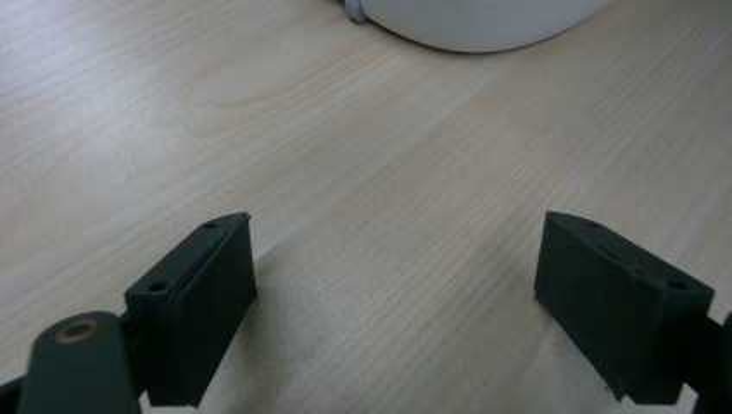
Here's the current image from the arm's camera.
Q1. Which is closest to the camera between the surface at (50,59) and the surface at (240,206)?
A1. the surface at (240,206)

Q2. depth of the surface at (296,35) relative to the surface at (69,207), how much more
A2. 4.2 cm

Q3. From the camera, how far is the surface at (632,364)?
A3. 6.5 cm

